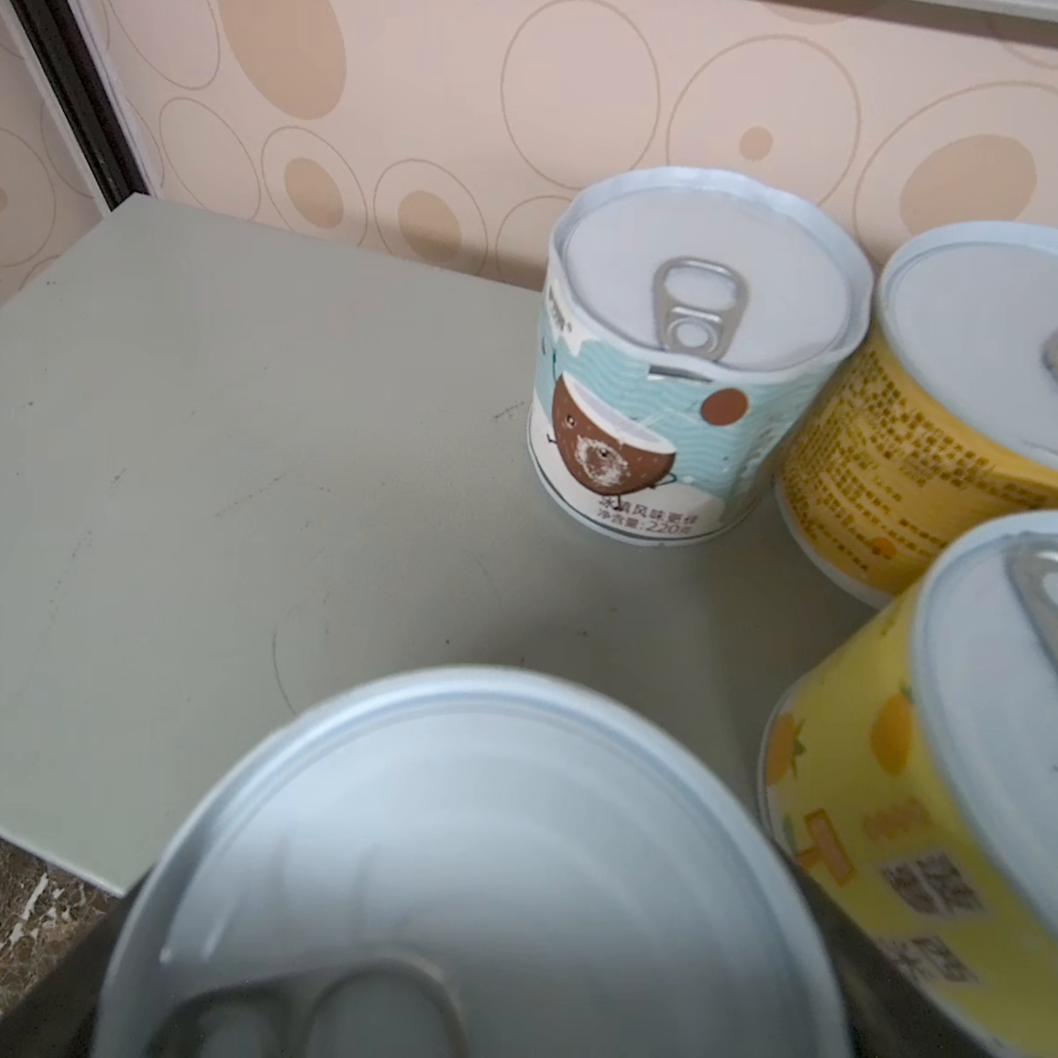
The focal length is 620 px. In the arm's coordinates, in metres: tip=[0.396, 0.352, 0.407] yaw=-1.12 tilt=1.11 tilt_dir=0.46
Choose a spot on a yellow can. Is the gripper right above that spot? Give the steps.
Yellow can: pixel (1020, 770)
Where the gripper would land: (469, 892)
Gap right in the image ≈ 0.078 m
Gap up in the image ≈ 0.007 m
Image right, in the arm's axes = (cos(yaw), sin(yaw)) = (cos(-1.12), sin(-1.12)) = (0.436, -0.900)
Image up, in the arm's axes = (-sin(yaw), cos(yaw)) = (0.900, 0.436)
Move = gap right × image right + gap up × image up = 0.078 × (0.436, -0.900) + 0.007 × (0.900, 0.436) = (0.040, -0.067) m
Goal = tip + move = (0.396, 0.352) + (0.040, -0.067) = (0.436, 0.285) m
Length of the move = √(0.040² + (-0.067)²) = 0.078 m
Lined up (within 0.02 m)? 0.078 ≥ 0.02, so no
